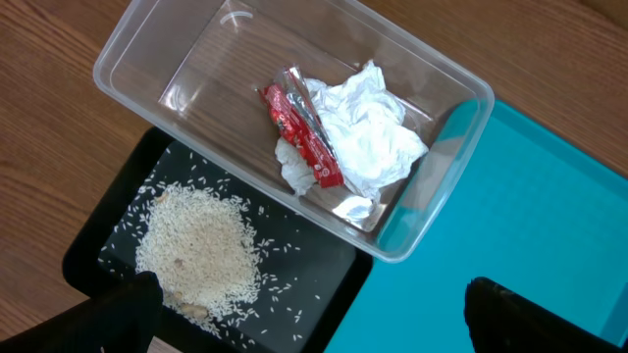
### what depth is the black tray at (330, 266) at
Use cm.
36.2

### what depth is the red wrapper at (285, 96) at
Use cm.
32.2

### Sideways and up-down adjustment to point the claw at the red wrapper at (285, 96)? Use cm. Count right and down as positive.
[-3.1, -0.4]

### If the gripper were to line up with the black tray at (330, 266), would it shift left or right?
right

